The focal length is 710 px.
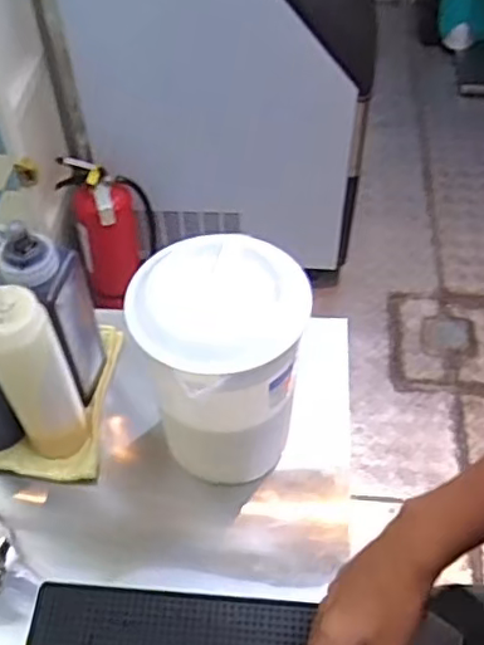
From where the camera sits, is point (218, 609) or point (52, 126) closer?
point (218, 609)

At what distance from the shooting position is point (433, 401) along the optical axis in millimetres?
1711

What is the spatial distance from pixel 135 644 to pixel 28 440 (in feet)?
0.82

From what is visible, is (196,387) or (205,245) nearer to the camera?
(196,387)

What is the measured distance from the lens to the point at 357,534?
1.52m

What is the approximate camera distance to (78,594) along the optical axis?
0.67m

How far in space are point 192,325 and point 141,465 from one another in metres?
0.41

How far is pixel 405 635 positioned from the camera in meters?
0.52

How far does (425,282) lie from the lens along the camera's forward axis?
6.318 ft

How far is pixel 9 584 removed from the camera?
0.72 meters

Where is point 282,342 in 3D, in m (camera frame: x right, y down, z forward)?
(0.033, 0.017, 0.584)

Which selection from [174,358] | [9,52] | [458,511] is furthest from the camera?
[9,52]

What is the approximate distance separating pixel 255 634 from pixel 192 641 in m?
0.06

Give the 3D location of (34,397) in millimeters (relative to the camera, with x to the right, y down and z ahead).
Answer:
(-210, 77, 705)

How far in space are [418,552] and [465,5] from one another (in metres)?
2.25

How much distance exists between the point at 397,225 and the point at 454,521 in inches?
65.39

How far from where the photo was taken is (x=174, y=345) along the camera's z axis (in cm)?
57.5

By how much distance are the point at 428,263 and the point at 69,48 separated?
1077 mm

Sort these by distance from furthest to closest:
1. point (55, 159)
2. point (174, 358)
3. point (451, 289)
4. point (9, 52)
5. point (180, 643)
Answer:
point (451, 289) > point (55, 159) > point (9, 52) > point (180, 643) > point (174, 358)

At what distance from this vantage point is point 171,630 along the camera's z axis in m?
0.65

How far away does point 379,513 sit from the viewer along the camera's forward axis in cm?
153.8

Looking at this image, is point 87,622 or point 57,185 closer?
point 87,622

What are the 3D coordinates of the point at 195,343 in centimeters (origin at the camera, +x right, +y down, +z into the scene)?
(-3.8, 1.8, 57.7)
